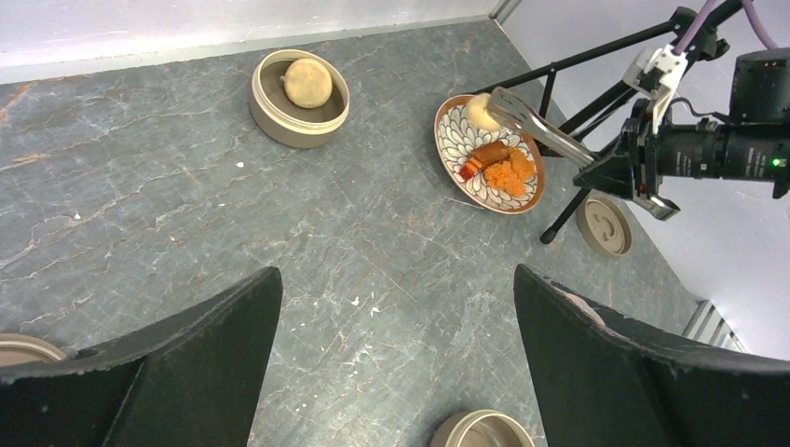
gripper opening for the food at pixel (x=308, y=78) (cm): 5.9
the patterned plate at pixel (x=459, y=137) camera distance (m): 0.627
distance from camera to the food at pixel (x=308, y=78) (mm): 485
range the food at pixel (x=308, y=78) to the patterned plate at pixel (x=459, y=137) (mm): 251
